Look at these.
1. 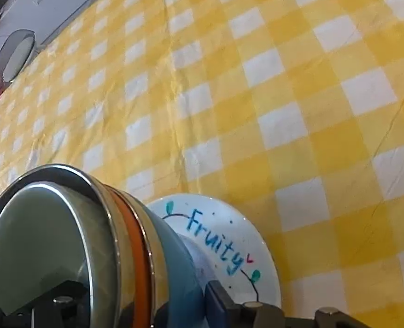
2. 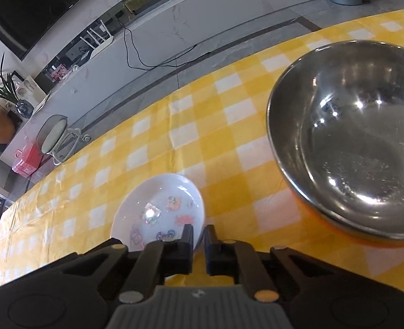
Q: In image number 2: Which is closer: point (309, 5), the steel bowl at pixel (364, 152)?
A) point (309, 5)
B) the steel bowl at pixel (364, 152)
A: B) the steel bowl at pixel (364, 152)
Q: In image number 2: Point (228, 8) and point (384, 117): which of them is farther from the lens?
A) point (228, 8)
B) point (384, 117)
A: A) point (228, 8)
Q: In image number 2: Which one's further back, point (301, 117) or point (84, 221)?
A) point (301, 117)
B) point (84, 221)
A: B) point (84, 221)
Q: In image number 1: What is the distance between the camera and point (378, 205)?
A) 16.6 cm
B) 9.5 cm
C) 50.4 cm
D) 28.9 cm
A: A) 16.6 cm
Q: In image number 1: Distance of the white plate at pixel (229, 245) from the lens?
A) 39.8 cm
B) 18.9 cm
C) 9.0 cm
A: B) 18.9 cm
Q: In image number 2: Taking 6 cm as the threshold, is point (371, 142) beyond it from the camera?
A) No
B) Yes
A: B) Yes
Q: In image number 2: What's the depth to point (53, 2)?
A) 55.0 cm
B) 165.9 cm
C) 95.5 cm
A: C) 95.5 cm
